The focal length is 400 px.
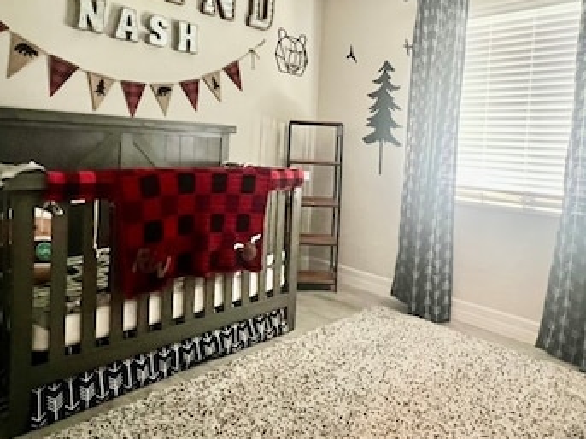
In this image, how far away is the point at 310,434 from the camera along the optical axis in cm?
152

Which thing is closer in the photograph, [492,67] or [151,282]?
[151,282]

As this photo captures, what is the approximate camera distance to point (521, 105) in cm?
221

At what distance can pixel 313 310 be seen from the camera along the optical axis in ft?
8.83

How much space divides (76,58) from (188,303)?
140 centimetres

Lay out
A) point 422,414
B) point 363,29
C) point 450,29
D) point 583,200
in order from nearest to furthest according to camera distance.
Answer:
point 422,414
point 583,200
point 450,29
point 363,29

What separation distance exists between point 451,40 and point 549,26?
0.53 metres

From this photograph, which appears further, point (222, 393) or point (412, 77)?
point (412, 77)

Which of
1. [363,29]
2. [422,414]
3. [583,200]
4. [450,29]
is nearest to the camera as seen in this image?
[422,414]

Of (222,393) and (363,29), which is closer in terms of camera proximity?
(222,393)

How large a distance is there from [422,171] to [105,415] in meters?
2.08

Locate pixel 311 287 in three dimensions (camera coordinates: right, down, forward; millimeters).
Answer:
(148, 466, 3026)

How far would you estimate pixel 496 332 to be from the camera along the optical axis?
2.47 m

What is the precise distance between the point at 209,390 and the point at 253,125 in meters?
1.81

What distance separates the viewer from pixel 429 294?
2579 millimetres

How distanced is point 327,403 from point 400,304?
1.30 meters

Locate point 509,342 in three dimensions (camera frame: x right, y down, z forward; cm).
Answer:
(125, 68, 234)

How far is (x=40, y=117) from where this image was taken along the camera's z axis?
193 centimetres

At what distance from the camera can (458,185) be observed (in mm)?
2535

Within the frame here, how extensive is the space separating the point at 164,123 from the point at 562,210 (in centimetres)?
227

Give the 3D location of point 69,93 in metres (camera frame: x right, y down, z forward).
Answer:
(-1.17, -0.68, 2.09)

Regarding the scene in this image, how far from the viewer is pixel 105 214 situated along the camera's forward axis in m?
2.25

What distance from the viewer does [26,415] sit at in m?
1.51
